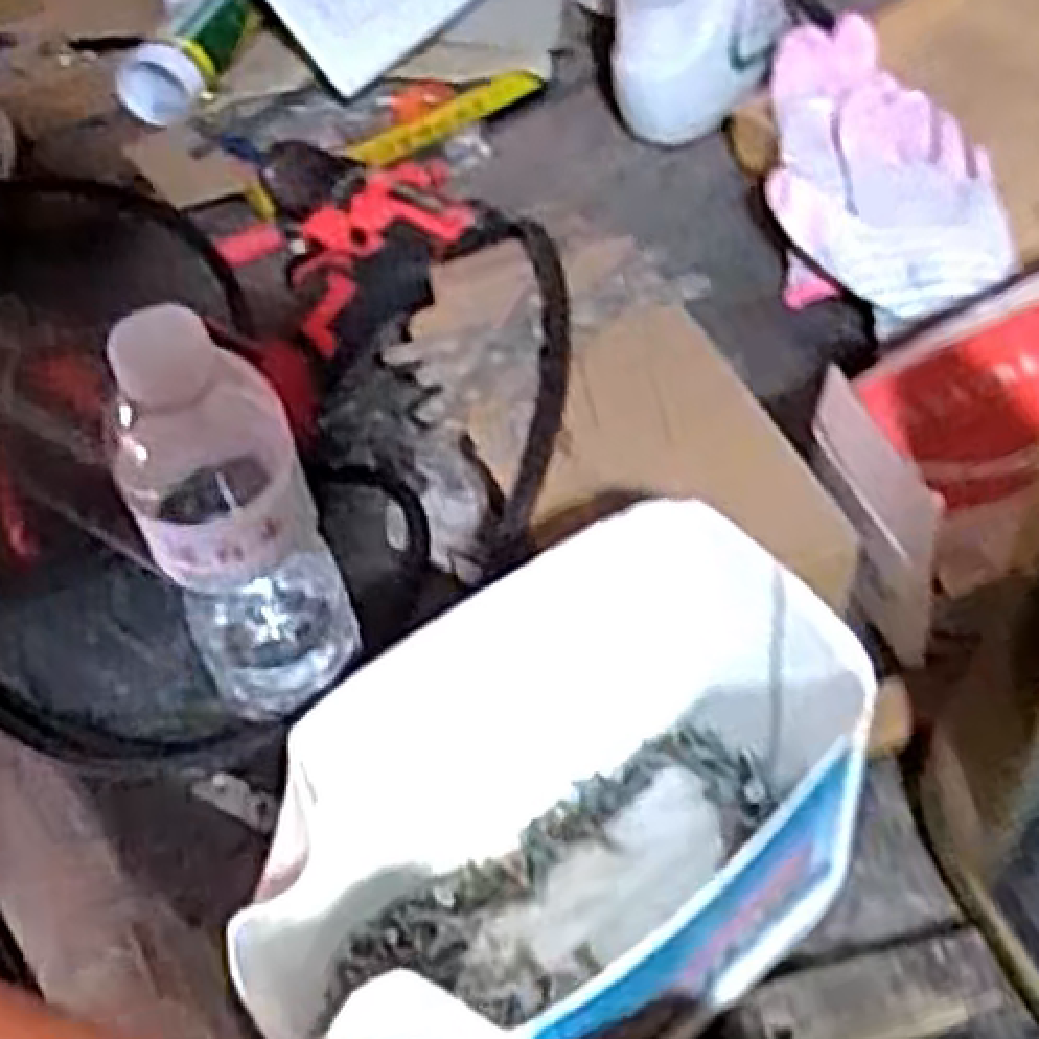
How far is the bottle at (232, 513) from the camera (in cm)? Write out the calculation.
Edge pixels: (153, 307), (293, 716)
Actual size ~ 16.5 cm
Apparent size = sqrt((293 - 153)**2 + (716 - 307)**2) = 432 px
Focal length ~ 1430 px
Distance from the camera = focal length * actual size / apparent size = 1430 * 16.5 / 432 = 54.6 cm
